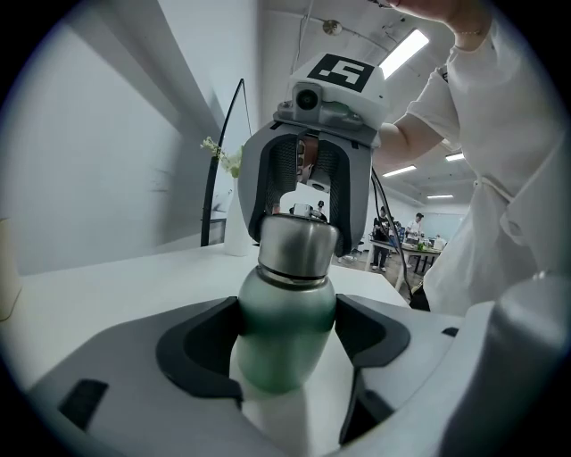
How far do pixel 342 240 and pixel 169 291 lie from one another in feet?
0.87

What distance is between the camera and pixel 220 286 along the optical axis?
23.2 centimetres

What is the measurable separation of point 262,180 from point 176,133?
95.3cm

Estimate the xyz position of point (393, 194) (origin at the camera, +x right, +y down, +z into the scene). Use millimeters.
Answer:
(4259, -1357, 4422)

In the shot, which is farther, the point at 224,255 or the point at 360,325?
the point at 224,255

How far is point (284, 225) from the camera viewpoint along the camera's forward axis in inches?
3.09

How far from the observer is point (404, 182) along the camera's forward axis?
4233mm

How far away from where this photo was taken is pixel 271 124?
0.347 ft

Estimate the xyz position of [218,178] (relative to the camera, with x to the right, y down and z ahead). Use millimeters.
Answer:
(-353, -264, 638)

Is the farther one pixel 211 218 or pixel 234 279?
pixel 211 218

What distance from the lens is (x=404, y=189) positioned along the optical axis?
4290 mm

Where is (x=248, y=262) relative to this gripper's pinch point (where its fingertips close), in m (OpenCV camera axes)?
(-0.116, 0.048, 0.267)

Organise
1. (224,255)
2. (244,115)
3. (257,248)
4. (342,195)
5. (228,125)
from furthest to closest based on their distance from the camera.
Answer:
(244,115) > (228,125) > (257,248) > (224,255) > (342,195)

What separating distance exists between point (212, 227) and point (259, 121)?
262.8 centimetres

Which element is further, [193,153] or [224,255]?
[193,153]

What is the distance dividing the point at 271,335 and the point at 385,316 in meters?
0.07

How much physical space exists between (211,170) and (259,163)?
2.167ft

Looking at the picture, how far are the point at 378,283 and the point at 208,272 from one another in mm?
456

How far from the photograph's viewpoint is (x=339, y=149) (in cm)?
9.5

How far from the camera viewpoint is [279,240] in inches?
3.14

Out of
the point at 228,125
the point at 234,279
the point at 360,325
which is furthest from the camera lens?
the point at 228,125

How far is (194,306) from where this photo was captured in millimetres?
71

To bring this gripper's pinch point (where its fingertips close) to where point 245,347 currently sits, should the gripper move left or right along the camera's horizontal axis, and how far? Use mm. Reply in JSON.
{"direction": "left", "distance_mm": 40}

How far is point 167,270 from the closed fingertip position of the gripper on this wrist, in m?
0.29

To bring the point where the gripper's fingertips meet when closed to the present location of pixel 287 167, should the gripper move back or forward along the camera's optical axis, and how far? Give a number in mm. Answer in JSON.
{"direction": "forward", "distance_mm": 24}

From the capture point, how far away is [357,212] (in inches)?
3.31

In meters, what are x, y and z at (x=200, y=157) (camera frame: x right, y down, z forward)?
(-0.696, -0.579, 0.916)
